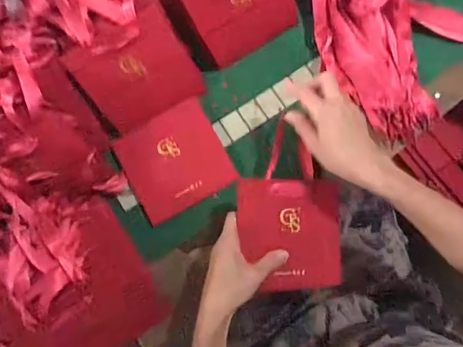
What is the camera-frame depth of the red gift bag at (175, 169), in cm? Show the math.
Opposite edges: (131, 188), (219, 139)
Real span parallel to the image plane ≈ 14.4 cm
Apparent span = √((219 - 131)² + (188 - 139)²) = 101 px
Focal length ≈ 400 px
Depth = focal length · real span / apparent span = 400 · 14.4 / 101 = 57.0 cm
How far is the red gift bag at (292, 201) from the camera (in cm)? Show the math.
Opposite edges: (280, 119), (292, 290)
Real span parallel to the image plane ≈ 22.1 cm
Apparent span = √((292 - 280)² + (290 - 119)²) = 171 px
Depth = focal length · real span / apparent span = 400 · 22.1 / 171 = 51.7 cm
